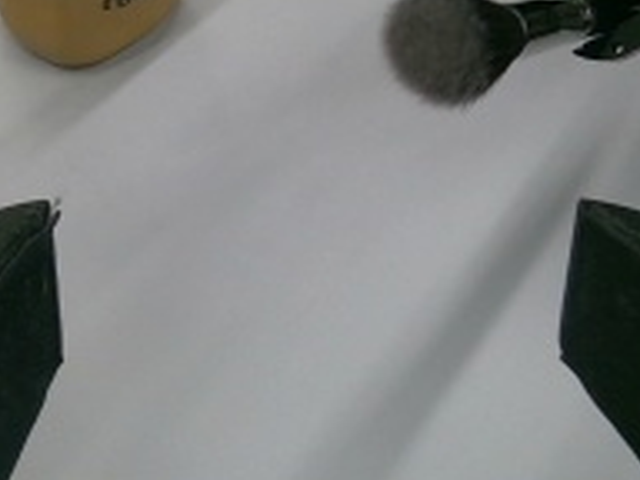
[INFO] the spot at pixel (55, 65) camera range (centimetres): 30.2
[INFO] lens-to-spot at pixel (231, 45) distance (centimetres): 31.8
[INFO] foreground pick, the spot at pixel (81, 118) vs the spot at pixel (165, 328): spot at pixel (165, 328)
